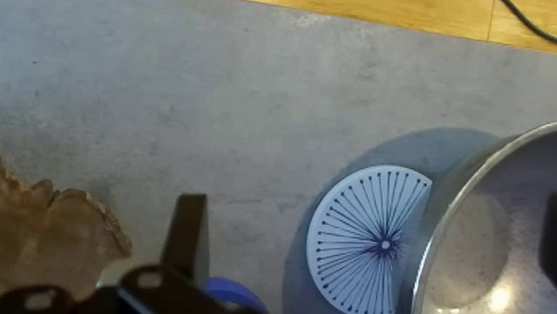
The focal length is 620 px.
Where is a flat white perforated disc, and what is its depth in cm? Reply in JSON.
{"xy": [365, 242], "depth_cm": 40.6}
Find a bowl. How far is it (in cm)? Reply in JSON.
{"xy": [526, 222], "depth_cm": 43.7}
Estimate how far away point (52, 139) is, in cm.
35.8
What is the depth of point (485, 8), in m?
1.282
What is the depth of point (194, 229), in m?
0.136
